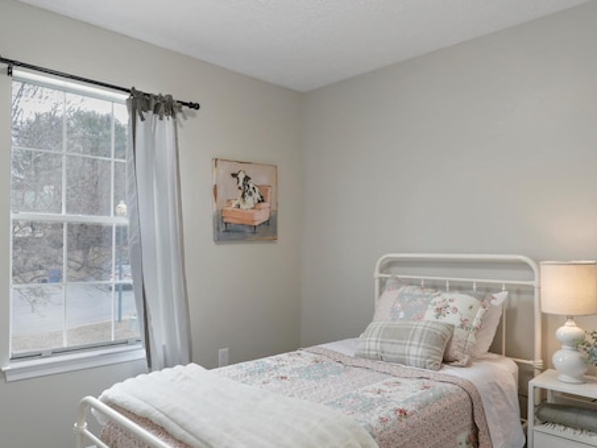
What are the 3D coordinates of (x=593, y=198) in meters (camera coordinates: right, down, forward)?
(1.51, -0.13, 2.43)

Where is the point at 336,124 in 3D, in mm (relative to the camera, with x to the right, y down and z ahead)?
(293, -761, 3665)

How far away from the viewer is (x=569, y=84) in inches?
100.0

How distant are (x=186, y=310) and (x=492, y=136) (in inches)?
83.9

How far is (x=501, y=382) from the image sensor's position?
225cm

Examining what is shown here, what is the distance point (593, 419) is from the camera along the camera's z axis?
2066 millimetres

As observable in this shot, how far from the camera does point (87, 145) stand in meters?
2.78

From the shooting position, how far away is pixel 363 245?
3.45 m

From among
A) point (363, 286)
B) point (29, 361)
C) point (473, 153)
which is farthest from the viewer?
point (363, 286)

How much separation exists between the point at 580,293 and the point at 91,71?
2793 millimetres

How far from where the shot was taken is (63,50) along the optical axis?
8.57 ft

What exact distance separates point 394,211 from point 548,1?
1450 mm

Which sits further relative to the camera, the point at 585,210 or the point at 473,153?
the point at 473,153

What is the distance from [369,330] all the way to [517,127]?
1.43m

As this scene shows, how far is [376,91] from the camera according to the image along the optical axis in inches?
134

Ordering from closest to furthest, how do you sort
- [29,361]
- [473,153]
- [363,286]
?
[29,361] → [473,153] → [363,286]

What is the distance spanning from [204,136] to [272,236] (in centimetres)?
91

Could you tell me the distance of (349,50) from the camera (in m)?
3.09

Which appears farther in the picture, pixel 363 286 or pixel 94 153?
pixel 363 286

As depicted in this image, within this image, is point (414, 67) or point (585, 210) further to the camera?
point (414, 67)

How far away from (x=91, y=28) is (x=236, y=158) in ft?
3.92

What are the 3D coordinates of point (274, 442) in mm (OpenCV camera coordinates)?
(-69, 632, 1336)

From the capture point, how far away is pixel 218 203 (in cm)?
329
